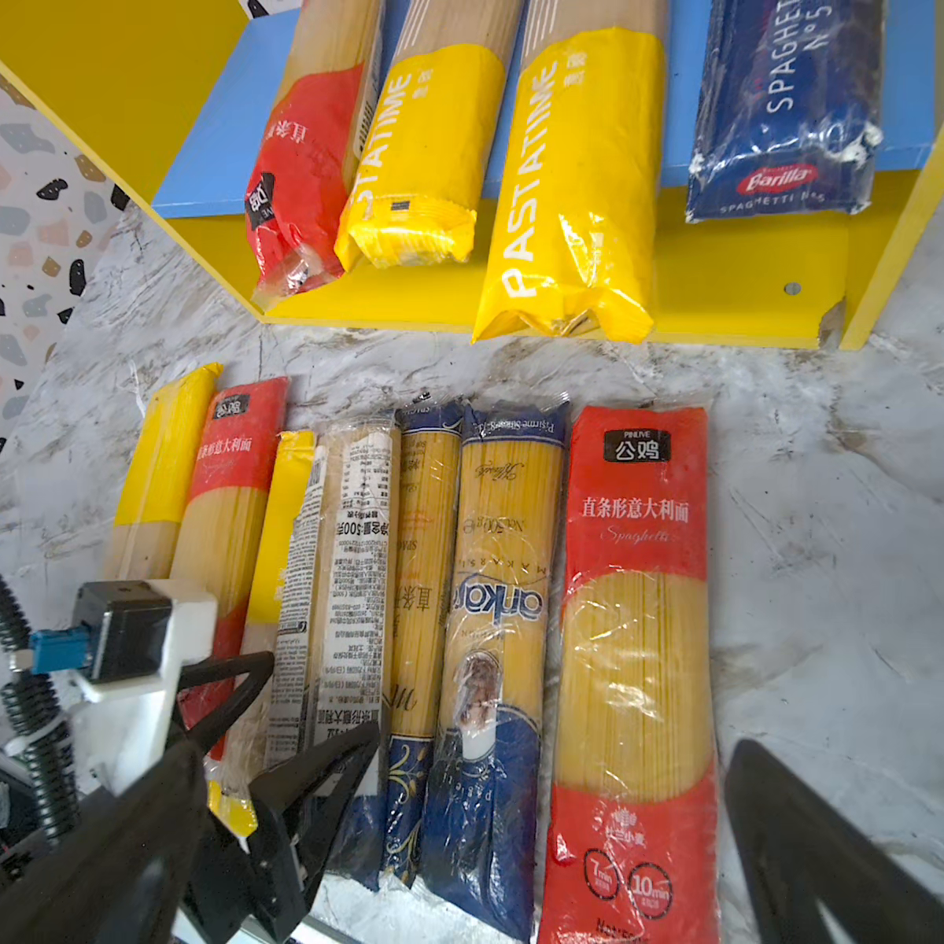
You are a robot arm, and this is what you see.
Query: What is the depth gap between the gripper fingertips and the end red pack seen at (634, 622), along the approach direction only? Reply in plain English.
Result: For the fingertips to be even with the end red pack seen at (634, 622), the arm must advance 16.6 centimeters.
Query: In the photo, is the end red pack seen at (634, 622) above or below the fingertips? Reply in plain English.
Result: In the photo, the end red pack seen at (634, 622) is above the fingertips.
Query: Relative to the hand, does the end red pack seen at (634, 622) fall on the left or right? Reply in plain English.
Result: Relative to the end effector, the end red pack seen at (634, 622) falls on the right.
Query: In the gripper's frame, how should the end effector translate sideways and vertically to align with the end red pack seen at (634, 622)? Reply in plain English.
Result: To center the end red pack seen at (634, 622) on the tool axis, the gripper moves 9.7 centimeters right and 11.8 centimeters down.
